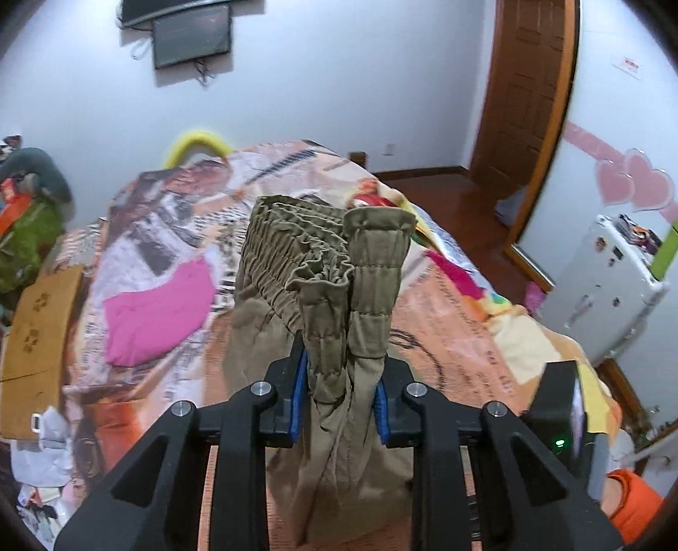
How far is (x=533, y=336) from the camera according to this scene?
34.0cm

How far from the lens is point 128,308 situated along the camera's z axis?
0.401 m

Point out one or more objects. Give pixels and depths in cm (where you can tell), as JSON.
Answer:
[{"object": "elastic waistband", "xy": [320, 261]}, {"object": "cardboard box", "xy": [34, 339]}, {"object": "pink garment", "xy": [160, 308], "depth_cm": 41.4}, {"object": "wooden door", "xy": [529, 87], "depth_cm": 118.3}, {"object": "white appliance", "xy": [606, 287]}]

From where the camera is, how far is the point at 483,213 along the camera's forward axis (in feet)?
5.562

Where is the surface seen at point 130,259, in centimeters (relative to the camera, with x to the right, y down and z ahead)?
(-48.2, -3.4, 47.8)

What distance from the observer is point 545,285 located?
1107mm

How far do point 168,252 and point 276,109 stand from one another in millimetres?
1142

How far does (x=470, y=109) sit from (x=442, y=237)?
201.7 cm

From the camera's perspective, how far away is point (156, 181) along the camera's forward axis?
1.968 feet

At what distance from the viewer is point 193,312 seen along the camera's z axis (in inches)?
15.40

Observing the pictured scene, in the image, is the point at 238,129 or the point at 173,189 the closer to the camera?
the point at 173,189

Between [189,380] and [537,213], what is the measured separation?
59.82 inches

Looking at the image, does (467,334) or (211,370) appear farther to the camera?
(467,334)

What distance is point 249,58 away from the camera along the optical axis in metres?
0.989

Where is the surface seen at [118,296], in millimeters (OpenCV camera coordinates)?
(-463, 47, 417)

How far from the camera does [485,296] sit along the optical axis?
424 mm

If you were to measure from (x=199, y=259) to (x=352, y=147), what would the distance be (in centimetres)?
148.2

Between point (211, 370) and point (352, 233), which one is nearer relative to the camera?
point (352, 233)
